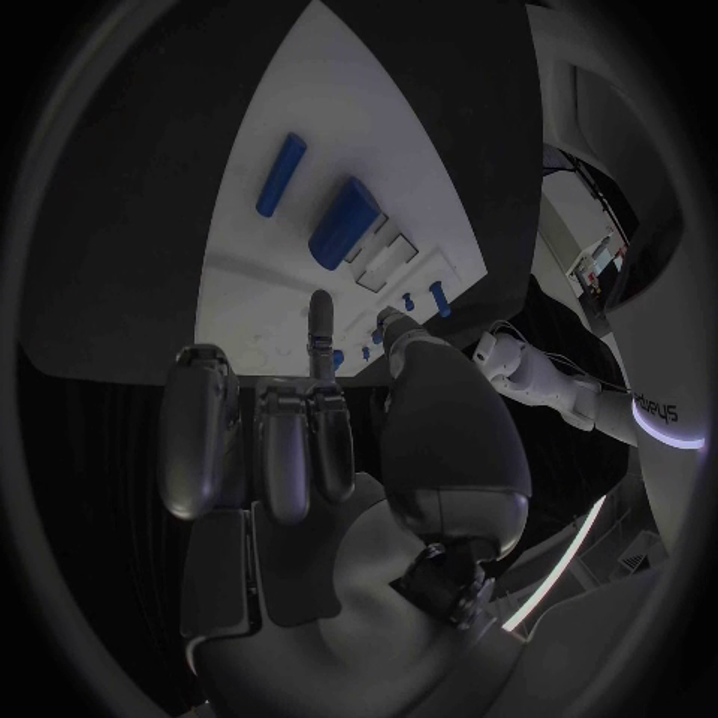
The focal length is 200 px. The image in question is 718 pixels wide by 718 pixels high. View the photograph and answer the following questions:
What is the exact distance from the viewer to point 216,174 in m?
0.096

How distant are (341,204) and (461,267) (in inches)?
8.89

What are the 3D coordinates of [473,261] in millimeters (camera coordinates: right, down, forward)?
(184, -122, 264)

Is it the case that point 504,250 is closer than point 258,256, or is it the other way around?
point 258,256

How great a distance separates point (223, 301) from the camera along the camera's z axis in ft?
0.621

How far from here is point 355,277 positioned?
21.0 centimetres

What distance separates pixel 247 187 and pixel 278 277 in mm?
87

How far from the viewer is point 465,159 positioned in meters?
0.135

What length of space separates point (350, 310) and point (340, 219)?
153 millimetres

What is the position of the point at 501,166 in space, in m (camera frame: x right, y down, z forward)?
(0.157, -0.164, 0.141)

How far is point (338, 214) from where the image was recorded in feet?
0.433

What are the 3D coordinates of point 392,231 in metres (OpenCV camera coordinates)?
(0.036, -0.096, 0.172)

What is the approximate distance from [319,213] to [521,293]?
0.570m

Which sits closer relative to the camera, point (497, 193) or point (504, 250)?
point (497, 193)

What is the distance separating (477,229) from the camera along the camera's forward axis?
0.214 m

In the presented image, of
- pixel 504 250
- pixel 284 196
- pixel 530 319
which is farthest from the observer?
pixel 530 319

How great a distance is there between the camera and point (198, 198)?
102 mm

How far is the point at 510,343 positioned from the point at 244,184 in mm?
583

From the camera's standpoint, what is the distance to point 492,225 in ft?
0.690

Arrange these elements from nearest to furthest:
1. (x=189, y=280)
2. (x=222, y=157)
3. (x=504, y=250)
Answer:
(x=222, y=157)
(x=189, y=280)
(x=504, y=250)

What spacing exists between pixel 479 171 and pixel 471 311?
0.331m

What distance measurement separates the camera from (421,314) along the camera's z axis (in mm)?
355
